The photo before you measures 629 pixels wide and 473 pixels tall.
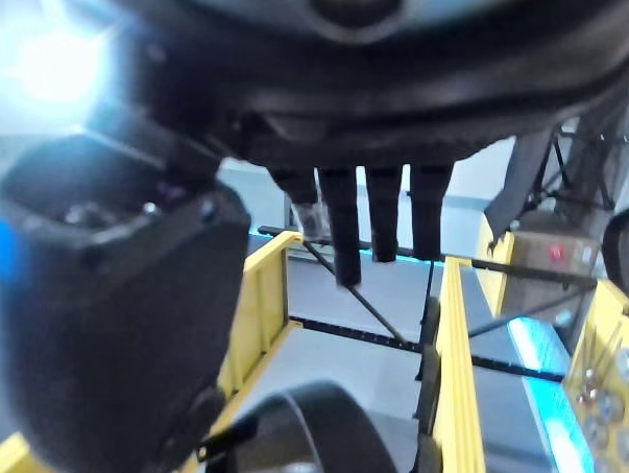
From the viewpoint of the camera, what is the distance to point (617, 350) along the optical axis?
88.4 cm

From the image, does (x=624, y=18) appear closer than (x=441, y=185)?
Yes

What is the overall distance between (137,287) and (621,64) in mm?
78

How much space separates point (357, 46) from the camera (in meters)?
0.042

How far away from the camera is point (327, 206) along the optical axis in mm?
143

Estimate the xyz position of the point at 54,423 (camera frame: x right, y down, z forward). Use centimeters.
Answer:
(-3.9, 2.8, 4.9)

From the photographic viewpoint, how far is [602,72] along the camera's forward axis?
0.042 m

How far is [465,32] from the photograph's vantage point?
40 millimetres

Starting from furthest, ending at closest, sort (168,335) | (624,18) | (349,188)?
(349,188)
(168,335)
(624,18)

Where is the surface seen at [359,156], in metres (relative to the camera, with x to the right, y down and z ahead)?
(0.008, -0.015, 0.059)

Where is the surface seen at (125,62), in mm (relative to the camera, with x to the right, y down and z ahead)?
(-26, -24, 45)

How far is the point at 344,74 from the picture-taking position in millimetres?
44

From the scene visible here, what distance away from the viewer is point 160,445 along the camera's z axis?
0.062m

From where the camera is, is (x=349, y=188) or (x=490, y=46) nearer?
(x=490, y=46)

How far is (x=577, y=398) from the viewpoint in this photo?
1041 millimetres

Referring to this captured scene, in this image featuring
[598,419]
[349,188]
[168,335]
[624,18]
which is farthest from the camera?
[598,419]

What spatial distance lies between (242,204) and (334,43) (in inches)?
1.39

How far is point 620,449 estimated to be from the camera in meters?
0.798

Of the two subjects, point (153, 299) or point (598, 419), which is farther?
point (598, 419)

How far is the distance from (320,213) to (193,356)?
10.6 centimetres

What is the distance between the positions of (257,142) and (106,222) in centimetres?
2.6

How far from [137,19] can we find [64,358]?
47mm
